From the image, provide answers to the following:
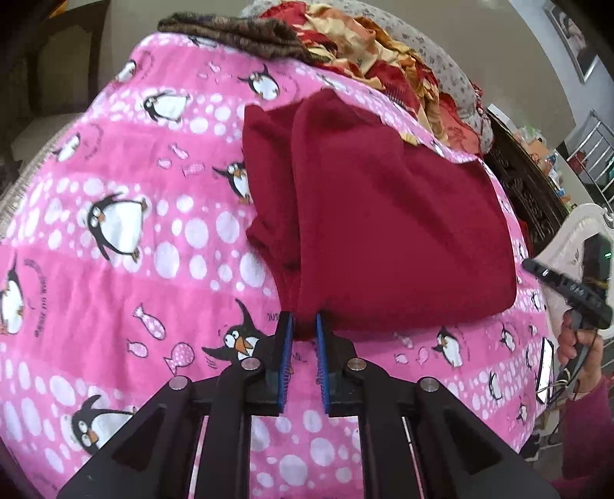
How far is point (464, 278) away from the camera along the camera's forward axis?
19.2 centimetres

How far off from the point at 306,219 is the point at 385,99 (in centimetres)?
42.8

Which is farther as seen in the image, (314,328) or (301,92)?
(301,92)

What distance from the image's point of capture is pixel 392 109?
1.236 feet

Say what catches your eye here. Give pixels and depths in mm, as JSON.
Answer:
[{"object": "dark red garment", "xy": [383, 230], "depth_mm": 170}, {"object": "pink penguin blanket", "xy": [114, 268], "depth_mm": 115}]

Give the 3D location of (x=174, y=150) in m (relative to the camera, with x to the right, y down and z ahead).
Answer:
(-0.116, -0.093, 0.166)

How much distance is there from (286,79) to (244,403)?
0.313 metres

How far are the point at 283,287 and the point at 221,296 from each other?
0.041 m

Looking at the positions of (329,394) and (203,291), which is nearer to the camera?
(329,394)

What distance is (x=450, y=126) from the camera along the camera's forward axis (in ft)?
2.503

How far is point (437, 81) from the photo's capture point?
68.9 centimetres

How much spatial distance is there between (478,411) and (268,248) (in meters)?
0.292

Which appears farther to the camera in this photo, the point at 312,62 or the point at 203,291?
the point at 312,62

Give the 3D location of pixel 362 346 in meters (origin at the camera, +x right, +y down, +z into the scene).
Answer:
(0.042, 0.067, 0.168)

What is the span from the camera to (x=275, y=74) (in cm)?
22.4

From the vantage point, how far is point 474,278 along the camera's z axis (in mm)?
199

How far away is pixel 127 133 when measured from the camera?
147 mm

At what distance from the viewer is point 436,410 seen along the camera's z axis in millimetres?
51
